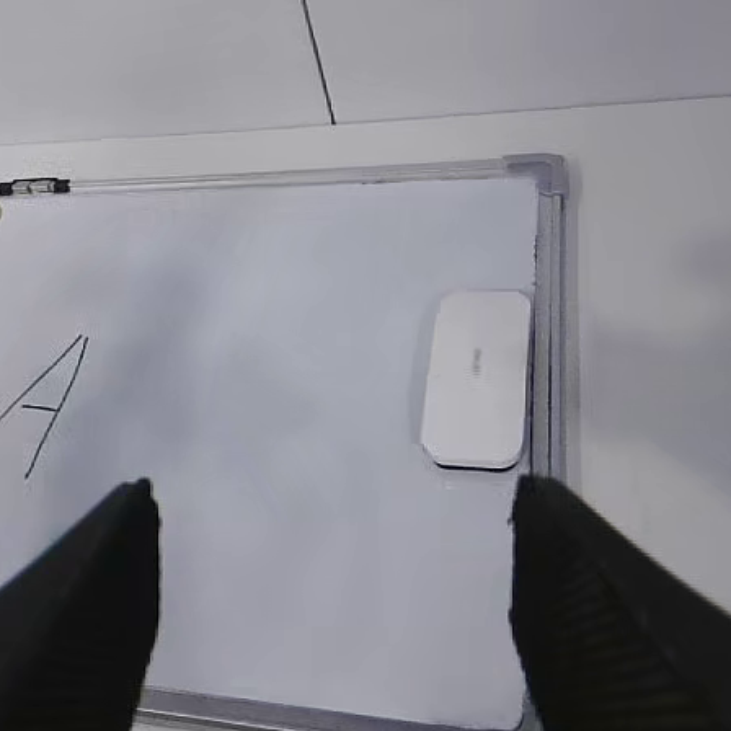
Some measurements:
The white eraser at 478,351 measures 2.4 in across.
